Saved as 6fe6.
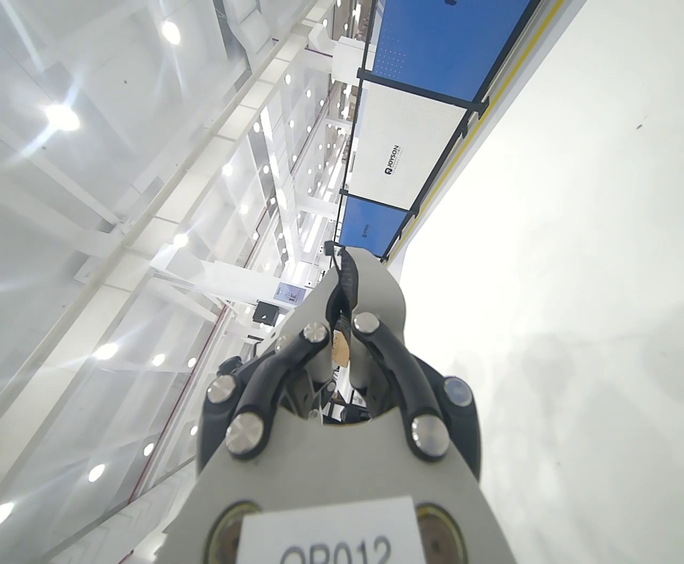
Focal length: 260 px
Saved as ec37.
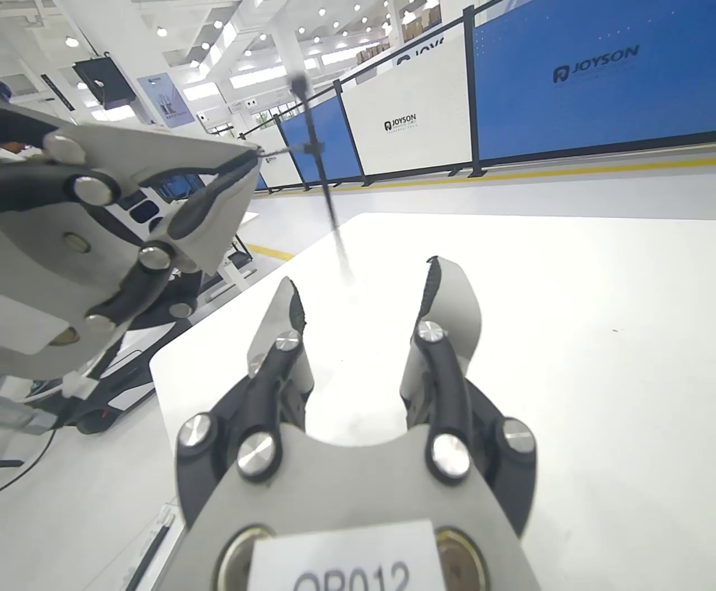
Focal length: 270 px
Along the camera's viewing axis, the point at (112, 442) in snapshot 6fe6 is 5.4 metres out.
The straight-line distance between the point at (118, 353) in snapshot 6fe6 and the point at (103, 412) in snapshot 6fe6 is 1.3 metres.
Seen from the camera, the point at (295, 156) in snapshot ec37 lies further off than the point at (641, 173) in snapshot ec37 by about 2.1 metres.
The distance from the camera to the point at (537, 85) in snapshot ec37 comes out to 1.7 metres.
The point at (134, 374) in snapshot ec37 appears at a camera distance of 1.2 metres.
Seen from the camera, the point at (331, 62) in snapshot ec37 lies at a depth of 4.7 metres.
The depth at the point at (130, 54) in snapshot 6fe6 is 4.6 metres.
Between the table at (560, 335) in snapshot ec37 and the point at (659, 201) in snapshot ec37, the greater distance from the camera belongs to the point at (659, 201) in snapshot ec37.
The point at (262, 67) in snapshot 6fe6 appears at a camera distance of 7.1 metres.
